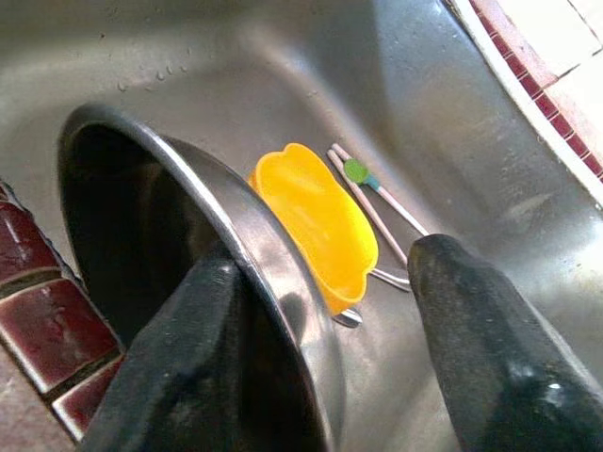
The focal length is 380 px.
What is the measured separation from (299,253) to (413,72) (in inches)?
10.74

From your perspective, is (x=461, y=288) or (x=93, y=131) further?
(x=93, y=131)

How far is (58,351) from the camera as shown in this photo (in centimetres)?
6.6

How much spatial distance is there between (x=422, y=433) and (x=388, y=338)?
69mm

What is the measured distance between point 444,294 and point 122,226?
0.14 m

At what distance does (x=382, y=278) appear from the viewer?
32.5 cm

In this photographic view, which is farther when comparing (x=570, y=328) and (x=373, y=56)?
(x=373, y=56)

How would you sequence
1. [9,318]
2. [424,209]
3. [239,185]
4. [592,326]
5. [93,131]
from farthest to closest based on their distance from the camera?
[424,209] > [592,326] > [93,131] > [239,185] > [9,318]

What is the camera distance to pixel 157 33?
28.1 cm

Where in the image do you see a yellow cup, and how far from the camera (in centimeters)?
(321, 221), 27.7 centimeters

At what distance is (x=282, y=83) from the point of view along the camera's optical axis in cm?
35.4

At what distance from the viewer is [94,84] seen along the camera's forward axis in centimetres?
26.1

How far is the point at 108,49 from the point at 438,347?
281 millimetres

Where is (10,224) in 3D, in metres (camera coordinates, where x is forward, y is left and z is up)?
(0.073, 0.056, -0.001)

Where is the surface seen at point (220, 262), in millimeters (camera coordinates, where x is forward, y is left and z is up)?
(77, 16, -8)

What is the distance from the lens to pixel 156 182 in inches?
6.10

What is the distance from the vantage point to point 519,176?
0.30 m

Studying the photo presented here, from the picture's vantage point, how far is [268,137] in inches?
12.89
